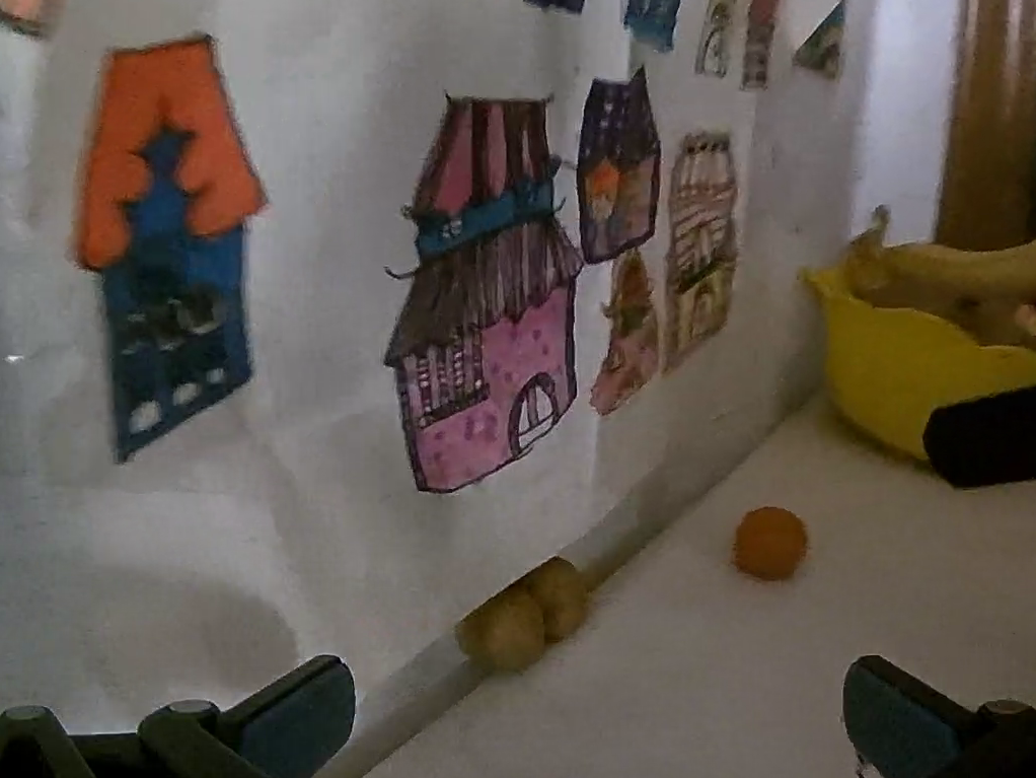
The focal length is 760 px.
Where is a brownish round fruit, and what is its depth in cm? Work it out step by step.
Pixel: (772, 543)
Edge pixels: (762, 579), (780, 508)
Span in the image = sqrt((780 - 762)^2 + (579 - 508)^2) = 73 px
Real span: about 3.3 cm
Depth = focal length * real span / span in the image = 760 * 3.3 / 73 = 34.4 cm
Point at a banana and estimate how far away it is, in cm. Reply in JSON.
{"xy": [1026, 273], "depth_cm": 40.0}
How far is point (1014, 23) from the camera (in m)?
0.438
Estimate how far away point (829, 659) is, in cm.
28.7
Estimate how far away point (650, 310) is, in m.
0.286
